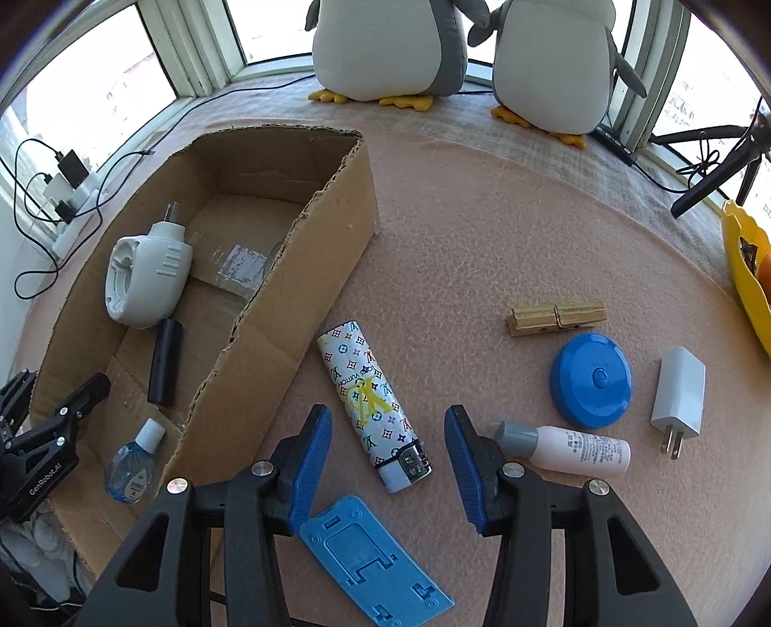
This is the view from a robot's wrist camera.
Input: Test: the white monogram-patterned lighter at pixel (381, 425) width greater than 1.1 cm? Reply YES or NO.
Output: YES
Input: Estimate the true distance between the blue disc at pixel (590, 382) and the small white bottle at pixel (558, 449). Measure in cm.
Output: around 3.9 cm
